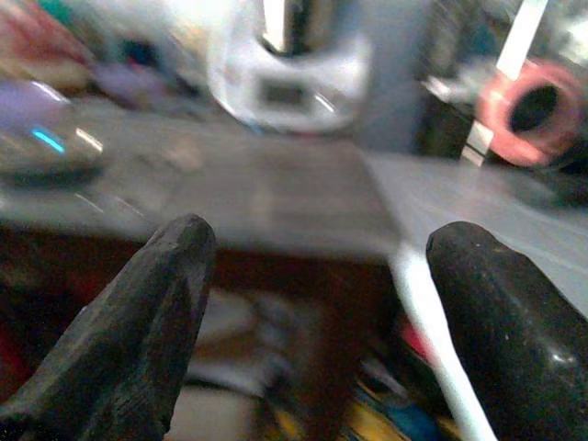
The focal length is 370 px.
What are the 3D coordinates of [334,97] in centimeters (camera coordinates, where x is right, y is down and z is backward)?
(7.6, -22.2, -69.7)

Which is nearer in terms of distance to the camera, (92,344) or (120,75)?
(92,344)

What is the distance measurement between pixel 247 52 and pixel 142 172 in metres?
0.367

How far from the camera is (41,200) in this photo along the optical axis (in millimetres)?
376

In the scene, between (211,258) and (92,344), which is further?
(211,258)

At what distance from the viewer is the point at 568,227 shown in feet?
1.333

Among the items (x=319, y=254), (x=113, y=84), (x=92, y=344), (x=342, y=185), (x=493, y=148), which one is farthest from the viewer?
(x=113, y=84)

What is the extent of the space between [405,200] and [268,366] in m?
0.542

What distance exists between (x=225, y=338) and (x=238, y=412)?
0.529 feet

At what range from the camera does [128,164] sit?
1.558 ft

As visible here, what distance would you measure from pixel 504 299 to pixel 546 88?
654 millimetres

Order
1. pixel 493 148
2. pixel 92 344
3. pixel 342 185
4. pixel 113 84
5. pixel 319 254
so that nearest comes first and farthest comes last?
pixel 92 344 < pixel 319 254 < pixel 342 185 < pixel 493 148 < pixel 113 84

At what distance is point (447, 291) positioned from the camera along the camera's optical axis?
8.8 cm

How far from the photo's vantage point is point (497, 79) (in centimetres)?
60.4

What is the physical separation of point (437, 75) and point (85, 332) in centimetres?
87.6

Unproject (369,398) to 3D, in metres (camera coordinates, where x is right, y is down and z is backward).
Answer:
(0.164, 0.397, -0.808)

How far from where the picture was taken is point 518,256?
0.249 ft

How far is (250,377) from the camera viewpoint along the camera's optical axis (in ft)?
2.622

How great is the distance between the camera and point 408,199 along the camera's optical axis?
0.453 meters

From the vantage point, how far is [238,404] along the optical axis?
799 mm

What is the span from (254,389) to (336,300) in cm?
49.3

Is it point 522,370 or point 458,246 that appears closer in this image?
point 522,370

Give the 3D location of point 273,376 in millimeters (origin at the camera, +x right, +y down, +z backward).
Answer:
(-46, 350, -811)
